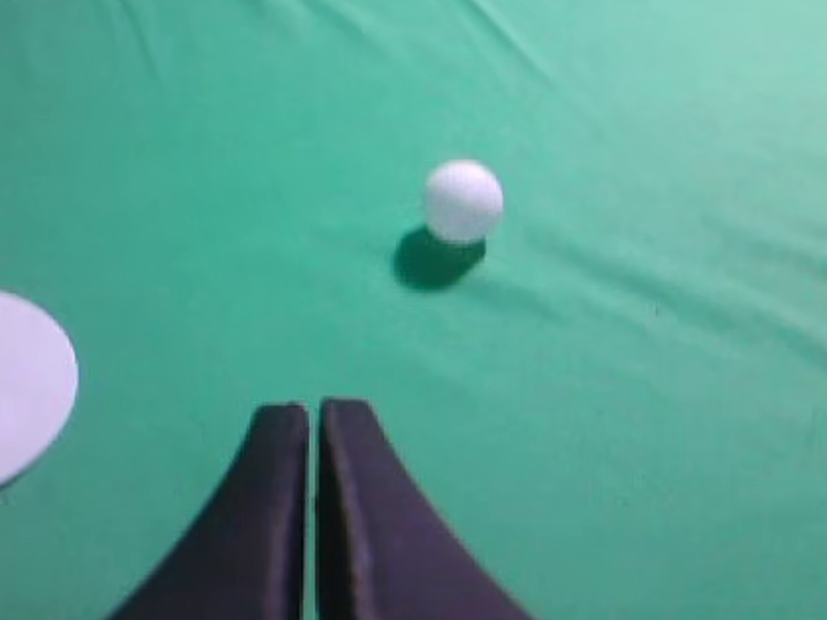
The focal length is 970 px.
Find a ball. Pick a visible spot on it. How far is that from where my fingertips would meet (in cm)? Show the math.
Where the fingertips would meet: at (316, 476), depth: about 12.0 cm
Ball: at (463, 189), depth: about 45.0 cm
Forward = object depth - fingertip depth = 45.0 - 12.0 = 33.0 cm
Right of the fingertips: about 7.5 cm
Down from the fingertips: about -4.6 cm
Distance = sqrt(forward^2 + right^2 + down^2) = sqrt(33.0^2 + 7.5^2 + (-4.6)^2) = 34.2 cm
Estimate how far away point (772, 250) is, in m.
0.46
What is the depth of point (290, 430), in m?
0.11
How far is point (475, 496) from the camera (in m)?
0.37
